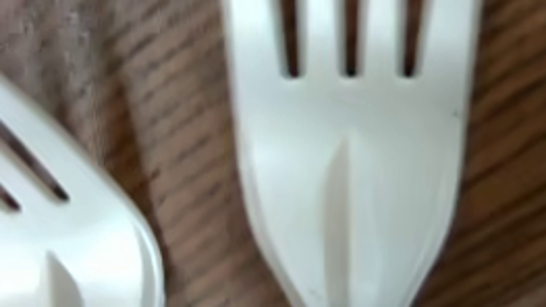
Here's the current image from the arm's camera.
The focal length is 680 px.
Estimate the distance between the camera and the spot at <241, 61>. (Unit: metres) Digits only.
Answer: 0.078
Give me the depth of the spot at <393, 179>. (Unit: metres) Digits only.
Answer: 0.079
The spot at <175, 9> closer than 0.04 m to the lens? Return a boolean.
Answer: false
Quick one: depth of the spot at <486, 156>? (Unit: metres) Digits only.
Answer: 0.081
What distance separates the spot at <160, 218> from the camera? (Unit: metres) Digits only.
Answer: 0.090
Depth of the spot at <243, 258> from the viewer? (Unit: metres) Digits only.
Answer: 0.091
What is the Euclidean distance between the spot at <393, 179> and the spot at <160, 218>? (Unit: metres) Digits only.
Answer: 0.031
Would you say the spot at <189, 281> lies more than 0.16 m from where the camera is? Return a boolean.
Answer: false
